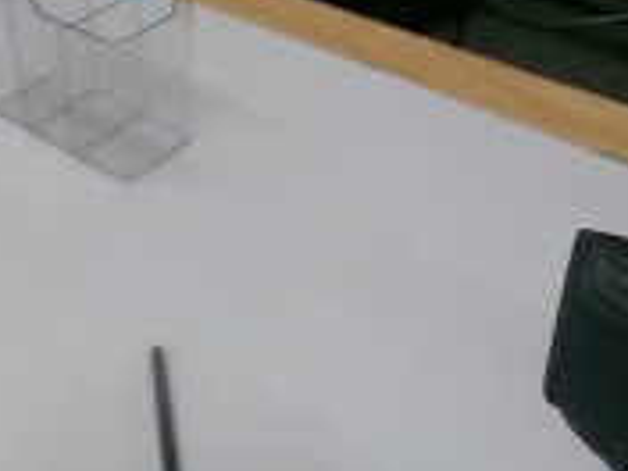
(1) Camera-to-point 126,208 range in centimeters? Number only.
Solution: 40.5
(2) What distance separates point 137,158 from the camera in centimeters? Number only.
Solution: 42.0
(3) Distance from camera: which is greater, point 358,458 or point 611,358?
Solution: point 358,458
